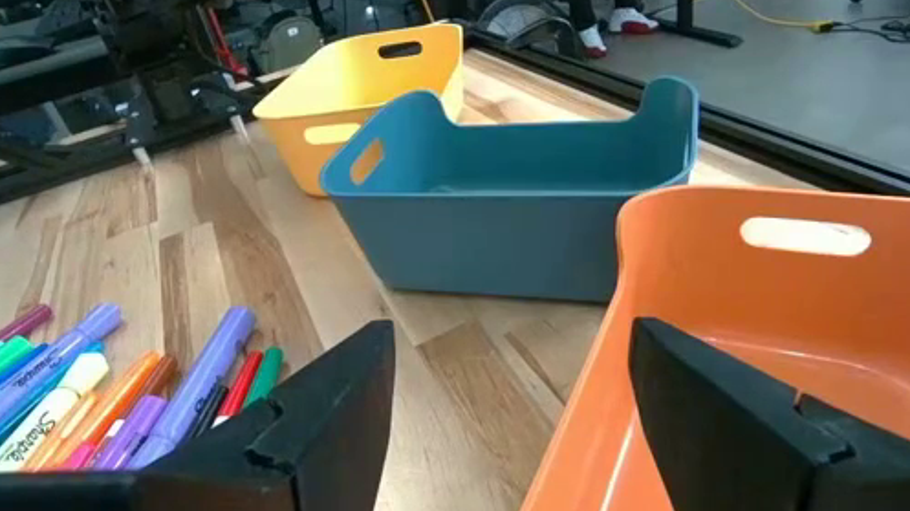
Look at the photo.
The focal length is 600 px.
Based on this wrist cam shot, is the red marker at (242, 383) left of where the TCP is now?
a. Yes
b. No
a.
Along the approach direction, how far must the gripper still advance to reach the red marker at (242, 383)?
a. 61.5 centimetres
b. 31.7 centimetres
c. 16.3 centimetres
c.
